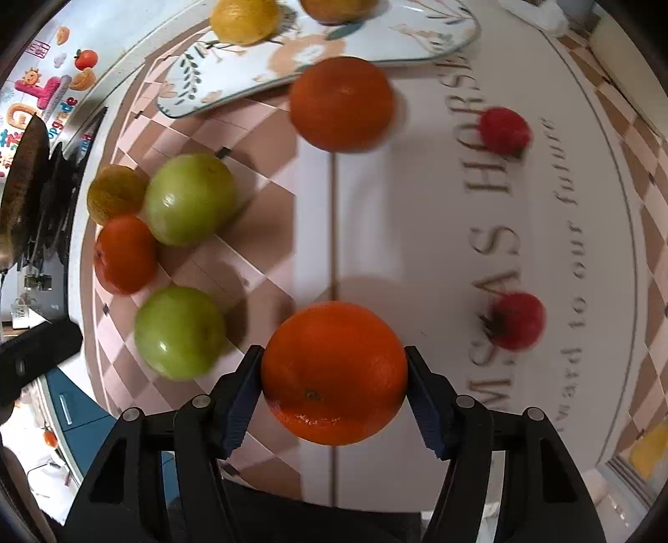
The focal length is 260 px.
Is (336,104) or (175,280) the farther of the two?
(175,280)

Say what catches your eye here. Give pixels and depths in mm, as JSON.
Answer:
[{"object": "orange", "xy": [334, 371], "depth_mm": 84}, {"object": "patterned mat", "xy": [417, 233], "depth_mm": 128}]

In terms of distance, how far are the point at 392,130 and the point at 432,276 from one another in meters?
0.09

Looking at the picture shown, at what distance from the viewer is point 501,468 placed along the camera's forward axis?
0.354 ft

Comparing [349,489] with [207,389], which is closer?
[349,489]

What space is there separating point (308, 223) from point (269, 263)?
0.106 feet

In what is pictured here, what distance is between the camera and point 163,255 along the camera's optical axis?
171 mm

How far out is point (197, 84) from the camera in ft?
0.54

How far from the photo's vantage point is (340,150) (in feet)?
0.39

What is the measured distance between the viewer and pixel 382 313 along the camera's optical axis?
13.2 centimetres

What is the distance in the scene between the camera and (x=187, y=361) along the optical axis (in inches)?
4.53

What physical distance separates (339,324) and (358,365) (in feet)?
0.06

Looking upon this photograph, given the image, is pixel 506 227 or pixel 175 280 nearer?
pixel 506 227

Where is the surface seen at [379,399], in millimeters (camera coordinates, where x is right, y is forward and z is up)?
(17, 83, -40)

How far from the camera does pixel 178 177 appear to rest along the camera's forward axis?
0.362 ft

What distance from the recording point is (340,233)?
13.8 centimetres

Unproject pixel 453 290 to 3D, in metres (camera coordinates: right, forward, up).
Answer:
(0.062, 0.123, -0.004)

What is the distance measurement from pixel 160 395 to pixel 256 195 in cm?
18.5
